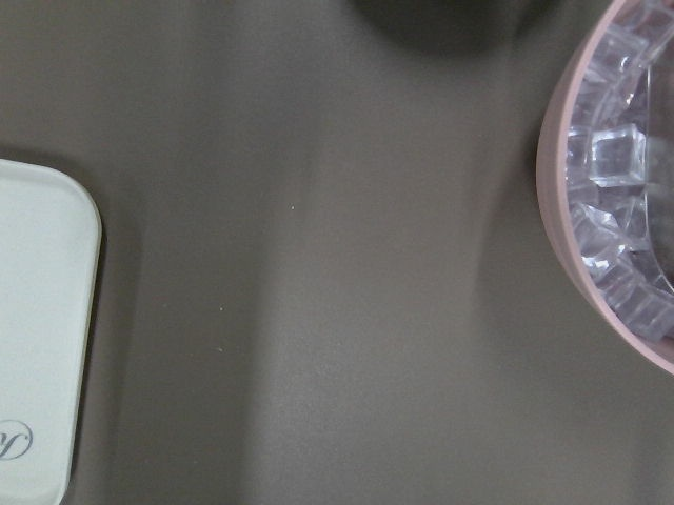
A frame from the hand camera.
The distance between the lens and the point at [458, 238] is 29.1 cm.
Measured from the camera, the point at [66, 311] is 29.6 cm away.
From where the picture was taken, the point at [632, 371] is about 30.0 cm away.
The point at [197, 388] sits 30.2 cm from the camera.
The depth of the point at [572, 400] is 30.2 cm.
